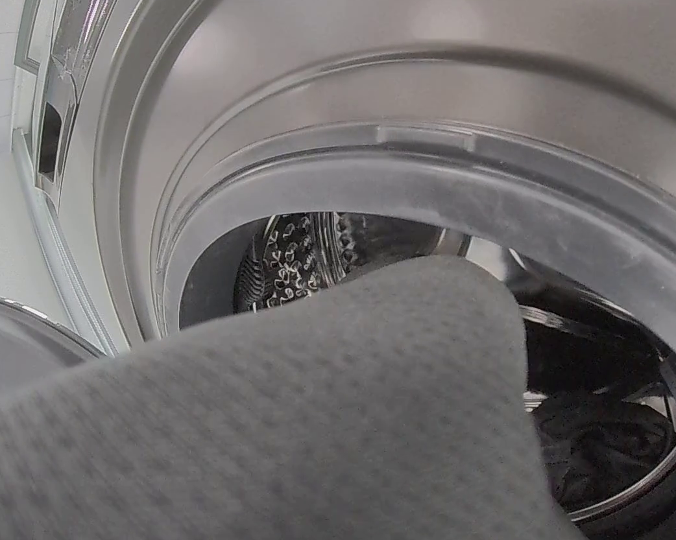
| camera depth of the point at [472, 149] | 2.5in |
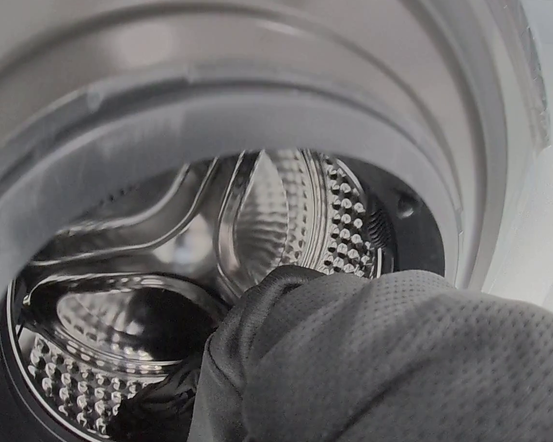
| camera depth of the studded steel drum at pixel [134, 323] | 13.5in |
